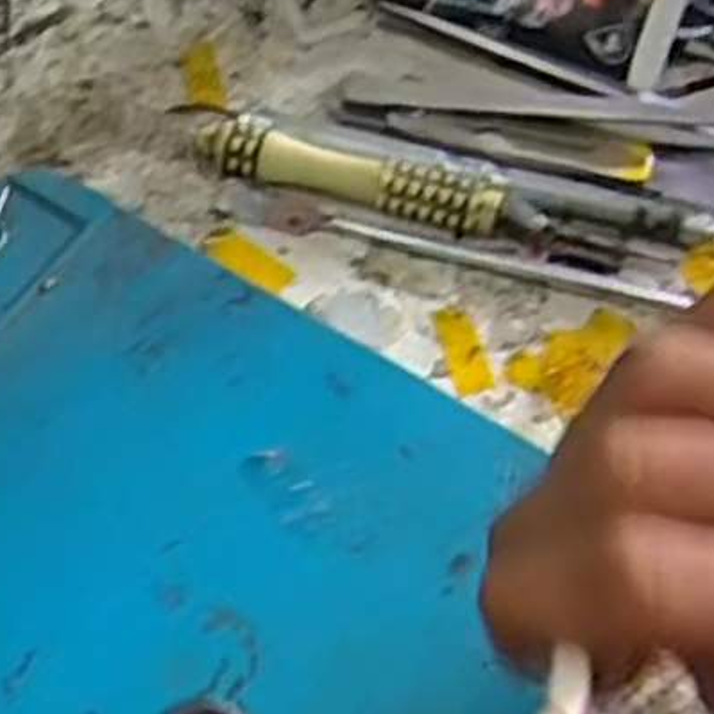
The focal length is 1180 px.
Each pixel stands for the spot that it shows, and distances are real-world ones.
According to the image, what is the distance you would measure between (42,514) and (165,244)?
0.273 ft

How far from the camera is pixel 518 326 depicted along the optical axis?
1.009 feet

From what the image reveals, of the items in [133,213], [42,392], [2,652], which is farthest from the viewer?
[133,213]

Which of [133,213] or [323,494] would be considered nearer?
[323,494]

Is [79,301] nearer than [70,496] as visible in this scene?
No

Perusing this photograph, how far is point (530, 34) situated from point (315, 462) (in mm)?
146

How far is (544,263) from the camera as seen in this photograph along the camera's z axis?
315 millimetres

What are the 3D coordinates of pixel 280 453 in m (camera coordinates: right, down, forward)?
(-0.019, 0.024, 0.284)

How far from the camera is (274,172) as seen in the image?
321mm

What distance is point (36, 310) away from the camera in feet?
1.00

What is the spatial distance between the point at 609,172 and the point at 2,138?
0.554 ft

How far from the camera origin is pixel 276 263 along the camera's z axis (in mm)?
315

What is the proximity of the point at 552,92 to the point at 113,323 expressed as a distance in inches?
5.49

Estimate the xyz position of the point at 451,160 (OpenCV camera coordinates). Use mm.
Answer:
(25, -52, 322)

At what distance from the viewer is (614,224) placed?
0.32 m

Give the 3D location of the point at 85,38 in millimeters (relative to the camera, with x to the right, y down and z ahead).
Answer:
(-81, -94, 356)

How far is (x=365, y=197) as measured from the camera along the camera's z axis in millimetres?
318

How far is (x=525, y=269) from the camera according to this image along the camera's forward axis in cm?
31.5

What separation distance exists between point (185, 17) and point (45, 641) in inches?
7.69

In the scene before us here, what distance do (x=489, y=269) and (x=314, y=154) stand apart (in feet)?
0.18

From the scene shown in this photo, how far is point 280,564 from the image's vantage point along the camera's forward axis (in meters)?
0.27

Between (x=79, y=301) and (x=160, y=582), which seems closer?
(x=160, y=582)

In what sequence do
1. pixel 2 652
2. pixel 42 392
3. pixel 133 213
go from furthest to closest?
pixel 133 213 > pixel 42 392 > pixel 2 652
